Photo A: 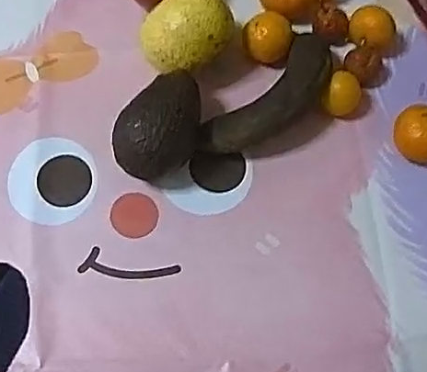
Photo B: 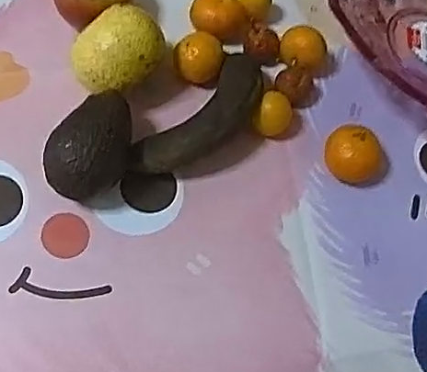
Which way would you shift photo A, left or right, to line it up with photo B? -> Left.
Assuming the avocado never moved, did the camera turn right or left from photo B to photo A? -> Left.
